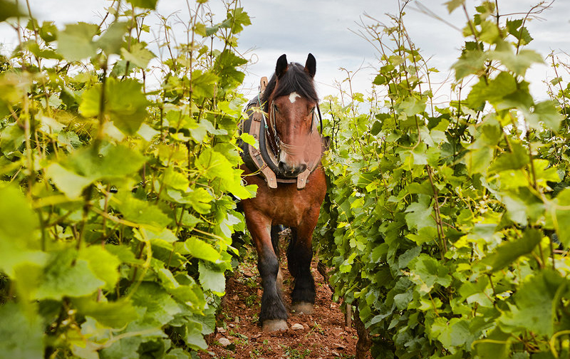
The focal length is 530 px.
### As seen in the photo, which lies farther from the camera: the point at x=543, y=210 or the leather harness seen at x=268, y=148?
the leather harness seen at x=268, y=148

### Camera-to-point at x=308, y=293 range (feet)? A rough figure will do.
13 ft

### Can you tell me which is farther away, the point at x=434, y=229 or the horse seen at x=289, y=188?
the horse seen at x=289, y=188

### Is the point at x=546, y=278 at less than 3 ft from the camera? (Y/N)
N

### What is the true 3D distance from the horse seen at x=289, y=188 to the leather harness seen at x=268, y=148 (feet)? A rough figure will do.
1 ft

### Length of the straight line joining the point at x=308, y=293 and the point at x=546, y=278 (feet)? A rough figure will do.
9 ft

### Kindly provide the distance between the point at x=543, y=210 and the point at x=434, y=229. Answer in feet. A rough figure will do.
2 ft

